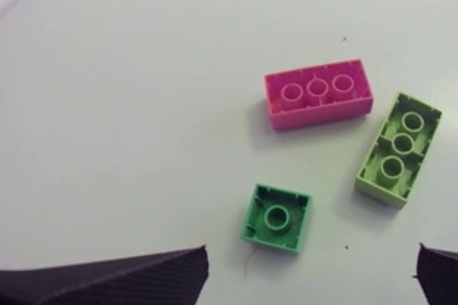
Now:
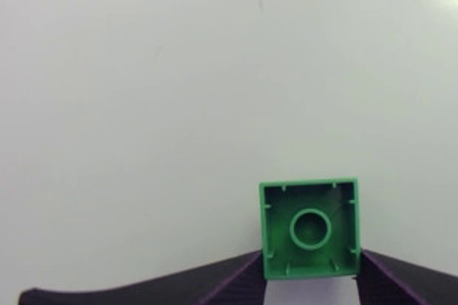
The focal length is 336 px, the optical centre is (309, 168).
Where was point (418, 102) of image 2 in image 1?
out of view
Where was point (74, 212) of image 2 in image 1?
out of view
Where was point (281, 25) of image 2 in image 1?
[257, 298]
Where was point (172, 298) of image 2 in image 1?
on the gripper
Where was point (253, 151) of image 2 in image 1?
out of view
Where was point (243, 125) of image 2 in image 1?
out of view
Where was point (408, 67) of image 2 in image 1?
out of view
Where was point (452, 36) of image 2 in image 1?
out of view
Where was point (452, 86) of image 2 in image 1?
out of view
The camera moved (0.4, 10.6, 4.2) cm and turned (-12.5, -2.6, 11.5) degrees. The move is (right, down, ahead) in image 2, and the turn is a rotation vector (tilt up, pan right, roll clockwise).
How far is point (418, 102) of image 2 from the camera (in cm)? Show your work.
Match in image 1: out of view, so can't triangulate
Depth by eye ≈ 13.9 cm
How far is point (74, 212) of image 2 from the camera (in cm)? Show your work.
Match in image 1: out of view, so can't triangulate
Depth by eye ≈ 16.0 cm
